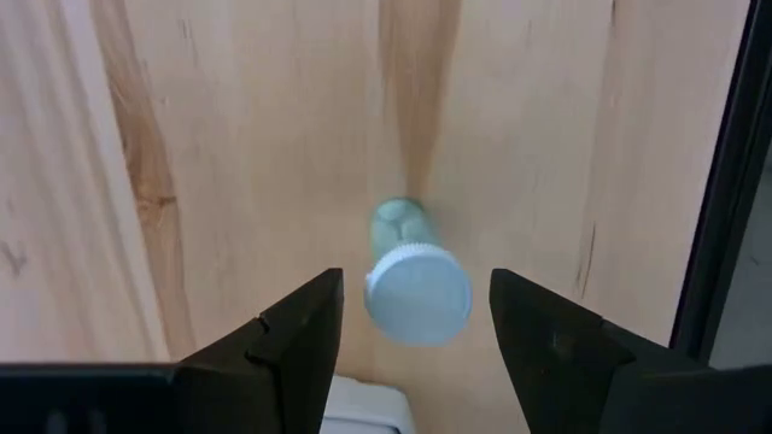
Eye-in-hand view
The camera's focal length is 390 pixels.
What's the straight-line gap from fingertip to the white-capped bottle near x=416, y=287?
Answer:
25 millimetres.
